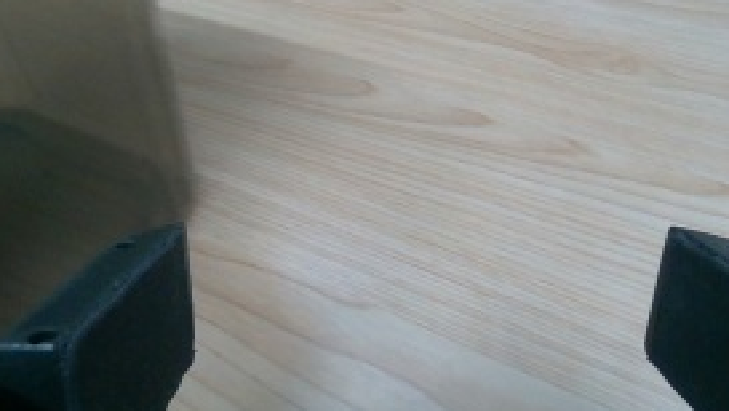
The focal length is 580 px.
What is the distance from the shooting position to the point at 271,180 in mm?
206

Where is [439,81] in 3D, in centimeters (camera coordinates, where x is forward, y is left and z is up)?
(24.2, -3.1, 5.1)

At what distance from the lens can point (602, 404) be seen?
0.144 meters

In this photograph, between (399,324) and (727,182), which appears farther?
(727,182)

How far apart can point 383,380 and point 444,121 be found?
4.31 inches

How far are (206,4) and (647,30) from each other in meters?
0.210

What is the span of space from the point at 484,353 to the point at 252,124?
128 millimetres

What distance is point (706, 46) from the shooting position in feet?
0.821

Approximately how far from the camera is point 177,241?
8.9cm

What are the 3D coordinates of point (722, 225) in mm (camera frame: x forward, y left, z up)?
(182, -113, -6)

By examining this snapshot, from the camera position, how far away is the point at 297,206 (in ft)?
0.643

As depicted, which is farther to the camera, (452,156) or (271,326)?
(452,156)

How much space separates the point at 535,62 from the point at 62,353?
0.747 feet

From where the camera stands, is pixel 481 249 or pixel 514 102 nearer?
pixel 481 249

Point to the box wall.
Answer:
[38,33]

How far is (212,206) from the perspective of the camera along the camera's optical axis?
198 mm

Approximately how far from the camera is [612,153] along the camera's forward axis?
0.207 meters

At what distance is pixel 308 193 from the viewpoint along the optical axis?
20.0 cm
